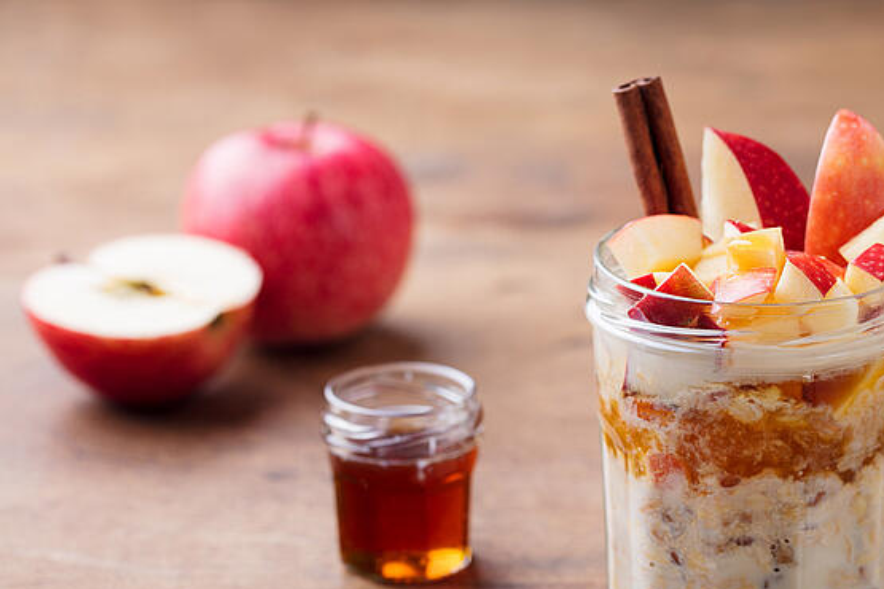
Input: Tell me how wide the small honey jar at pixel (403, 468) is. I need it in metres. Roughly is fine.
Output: Roughly 0.04m.
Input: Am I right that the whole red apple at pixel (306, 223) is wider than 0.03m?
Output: Yes.
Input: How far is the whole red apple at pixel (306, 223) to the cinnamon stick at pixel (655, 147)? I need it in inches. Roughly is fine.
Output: Roughly 8in.
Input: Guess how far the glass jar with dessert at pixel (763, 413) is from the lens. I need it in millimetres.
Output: Roughly 496mm.
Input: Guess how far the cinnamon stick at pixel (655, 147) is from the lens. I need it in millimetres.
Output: Roughly 533mm.
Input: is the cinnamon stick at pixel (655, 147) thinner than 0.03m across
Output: Yes.
